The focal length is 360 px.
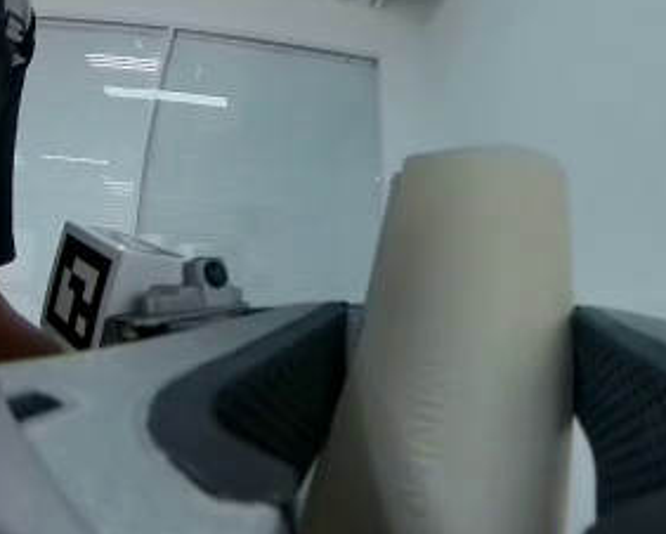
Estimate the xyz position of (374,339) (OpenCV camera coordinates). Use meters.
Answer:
(0.010, 0.018, 0.095)

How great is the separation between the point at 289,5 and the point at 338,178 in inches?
36.55

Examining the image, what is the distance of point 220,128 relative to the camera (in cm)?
154.8

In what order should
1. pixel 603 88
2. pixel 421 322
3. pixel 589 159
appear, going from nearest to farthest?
pixel 421 322 → pixel 603 88 → pixel 589 159

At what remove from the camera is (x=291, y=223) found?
1607mm

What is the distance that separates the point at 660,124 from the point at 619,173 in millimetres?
166

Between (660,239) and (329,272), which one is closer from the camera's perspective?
(660,239)

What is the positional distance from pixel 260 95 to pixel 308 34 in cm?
40.4

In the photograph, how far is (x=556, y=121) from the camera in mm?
834

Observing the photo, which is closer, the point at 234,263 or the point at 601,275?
the point at 601,275

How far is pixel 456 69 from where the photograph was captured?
1362 mm

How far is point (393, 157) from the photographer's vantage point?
166.0 centimetres

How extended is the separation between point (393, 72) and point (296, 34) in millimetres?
529

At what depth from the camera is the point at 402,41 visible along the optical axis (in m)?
1.643

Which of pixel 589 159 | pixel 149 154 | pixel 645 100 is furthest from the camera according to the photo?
pixel 149 154

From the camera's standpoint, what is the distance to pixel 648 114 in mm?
535

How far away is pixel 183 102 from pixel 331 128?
670 mm

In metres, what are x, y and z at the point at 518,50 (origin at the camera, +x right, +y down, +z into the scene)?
(0.597, -0.722, 0.944)

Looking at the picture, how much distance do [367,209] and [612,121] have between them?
1140 millimetres

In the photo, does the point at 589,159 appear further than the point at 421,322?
Yes

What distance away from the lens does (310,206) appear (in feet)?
5.307

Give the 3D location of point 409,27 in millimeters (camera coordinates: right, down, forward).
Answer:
(339, -1289, 1645)

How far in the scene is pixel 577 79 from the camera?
2.370ft
